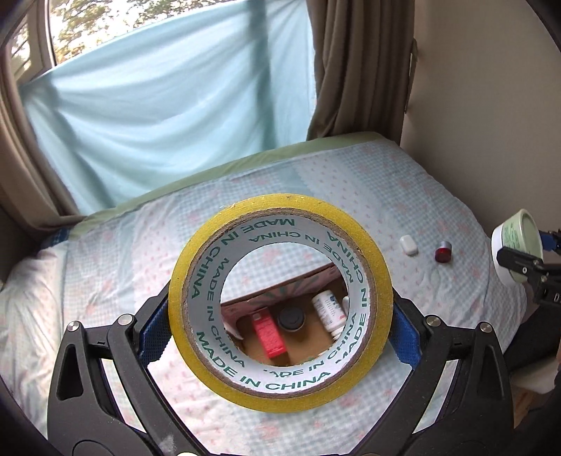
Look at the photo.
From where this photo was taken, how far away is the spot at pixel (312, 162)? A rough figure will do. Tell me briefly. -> Close to 76 centimeters.
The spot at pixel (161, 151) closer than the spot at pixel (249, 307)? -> No.
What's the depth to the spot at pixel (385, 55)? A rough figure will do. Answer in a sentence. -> I'd say 67 centimeters.
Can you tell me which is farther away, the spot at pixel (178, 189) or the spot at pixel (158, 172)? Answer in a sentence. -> The spot at pixel (158, 172) is the farther one.
